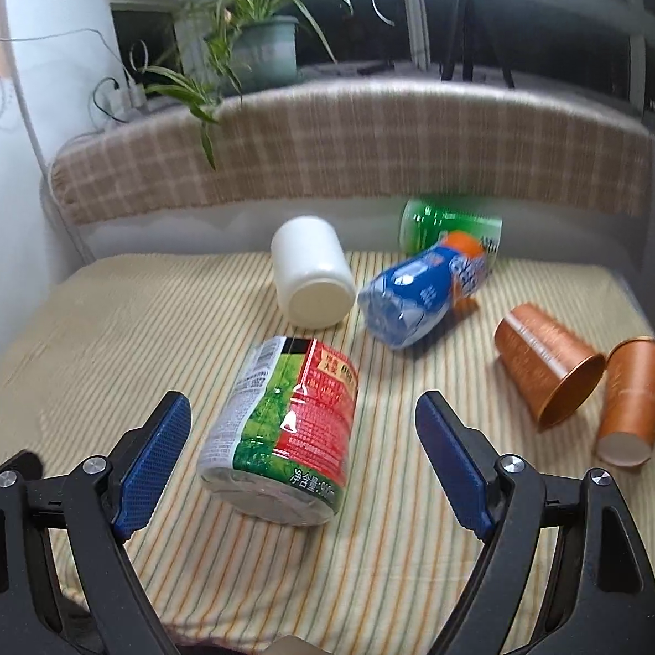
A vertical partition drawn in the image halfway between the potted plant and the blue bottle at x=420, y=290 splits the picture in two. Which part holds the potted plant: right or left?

Left.

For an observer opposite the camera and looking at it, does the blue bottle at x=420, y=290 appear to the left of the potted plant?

Yes.

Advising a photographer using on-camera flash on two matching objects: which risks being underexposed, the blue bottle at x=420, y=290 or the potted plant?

The potted plant.

